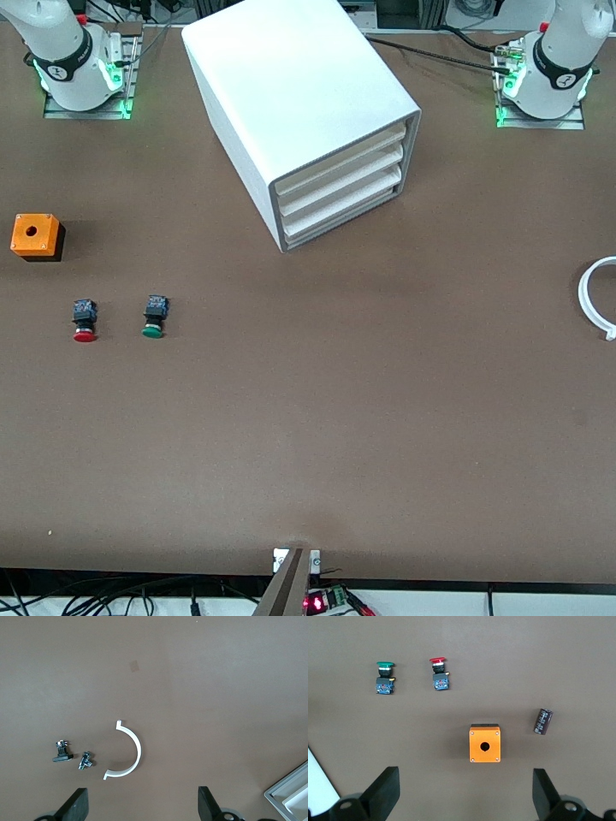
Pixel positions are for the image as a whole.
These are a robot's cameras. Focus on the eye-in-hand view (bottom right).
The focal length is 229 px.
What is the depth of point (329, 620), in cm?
56.2
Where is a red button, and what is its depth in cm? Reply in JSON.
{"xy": [439, 673], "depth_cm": 54.8}
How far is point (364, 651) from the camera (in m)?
0.571
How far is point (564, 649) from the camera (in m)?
0.563
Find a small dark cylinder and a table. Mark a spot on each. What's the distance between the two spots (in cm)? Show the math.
Small dark cylinder: at (542, 721), depth: about 56.6 cm
Table: at (467, 792), depth: about 61.6 cm
Difference in the image plane: about 27.7 cm
Depth difference = 61.6 - 56.6 = 5.0 cm
Straight-line distance = sqrt(difference in the image plane^2 + depth difference^2) = sqrt(27.7^2 + 5.0^2) = 28.1 cm
